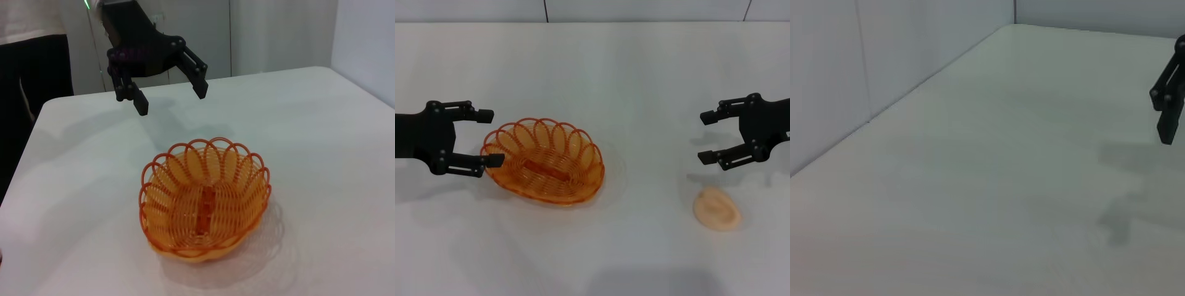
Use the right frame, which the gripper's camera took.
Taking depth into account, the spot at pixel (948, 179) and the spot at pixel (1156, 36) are 478 mm apart.
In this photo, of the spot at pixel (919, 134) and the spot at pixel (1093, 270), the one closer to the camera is the spot at pixel (1093, 270).
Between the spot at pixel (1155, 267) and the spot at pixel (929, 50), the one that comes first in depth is the spot at pixel (1155, 267).
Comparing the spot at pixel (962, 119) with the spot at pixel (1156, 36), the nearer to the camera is the spot at pixel (962, 119).
